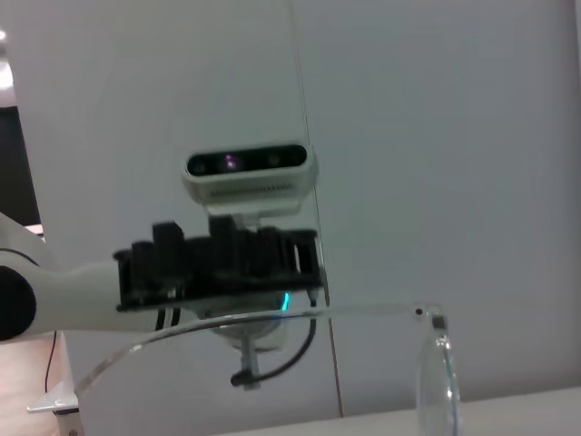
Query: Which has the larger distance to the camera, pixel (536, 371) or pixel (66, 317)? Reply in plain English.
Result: That's pixel (536, 371).
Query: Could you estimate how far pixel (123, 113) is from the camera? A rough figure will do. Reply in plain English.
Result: It's roughly 776 millimetres from the lens.
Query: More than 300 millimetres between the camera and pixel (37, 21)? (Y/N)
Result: Y.
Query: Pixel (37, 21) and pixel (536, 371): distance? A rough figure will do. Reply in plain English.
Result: It's about 876 millimetres.
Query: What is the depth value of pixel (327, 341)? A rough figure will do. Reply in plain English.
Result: Somewhere near 827 millimetres.
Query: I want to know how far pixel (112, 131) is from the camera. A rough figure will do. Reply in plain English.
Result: 780 millimetres or so.
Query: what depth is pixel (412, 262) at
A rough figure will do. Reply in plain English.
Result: That's 816 millimetres.
